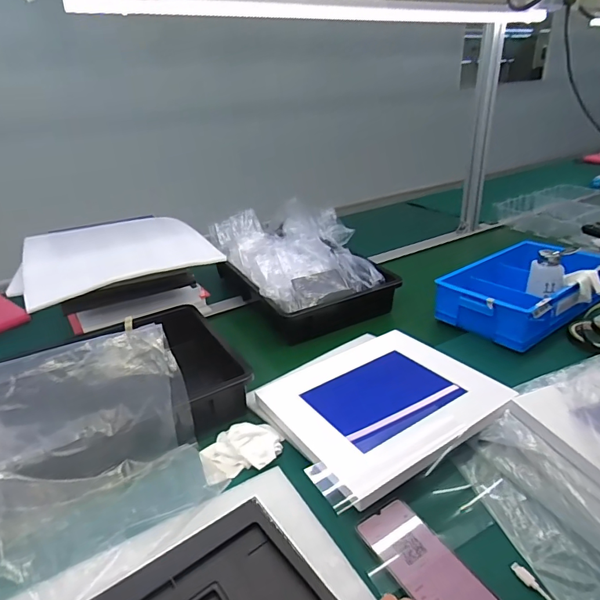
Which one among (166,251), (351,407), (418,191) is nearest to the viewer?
(351,407)

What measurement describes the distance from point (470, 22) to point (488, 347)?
0.829 metres

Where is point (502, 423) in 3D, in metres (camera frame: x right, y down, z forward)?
(0.268, 0.164, 0.587)

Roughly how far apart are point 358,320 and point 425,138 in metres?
0.889

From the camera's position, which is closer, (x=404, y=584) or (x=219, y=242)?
(x=404, y=584)

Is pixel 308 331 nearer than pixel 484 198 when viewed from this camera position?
Yes

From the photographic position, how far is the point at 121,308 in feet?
2.754

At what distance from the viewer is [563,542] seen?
0.463 meters

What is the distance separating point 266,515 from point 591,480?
1.198 feet

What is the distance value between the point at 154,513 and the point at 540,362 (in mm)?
666

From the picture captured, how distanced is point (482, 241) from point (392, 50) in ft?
2.280

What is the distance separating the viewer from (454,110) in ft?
4.320

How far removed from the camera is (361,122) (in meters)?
1.709

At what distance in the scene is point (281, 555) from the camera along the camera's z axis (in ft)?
1.499

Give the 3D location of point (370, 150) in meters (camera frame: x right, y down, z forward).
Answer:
(0.276, -0.585, 1.731)

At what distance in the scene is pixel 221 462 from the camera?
23.33 inches

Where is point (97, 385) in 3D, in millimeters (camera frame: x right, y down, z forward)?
(-257, 108, 561)

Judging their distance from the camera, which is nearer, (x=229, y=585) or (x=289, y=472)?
(x=229, y=585)

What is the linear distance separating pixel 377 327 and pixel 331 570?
0.538m

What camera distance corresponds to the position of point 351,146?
179.6cm

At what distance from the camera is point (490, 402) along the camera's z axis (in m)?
0.640

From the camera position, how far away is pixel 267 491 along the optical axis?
0.542m

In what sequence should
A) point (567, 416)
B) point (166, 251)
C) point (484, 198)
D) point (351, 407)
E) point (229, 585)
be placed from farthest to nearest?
point (484, 198)
point (166, 251)
point (351, 407)
point (567, 416)
point (229, 585)
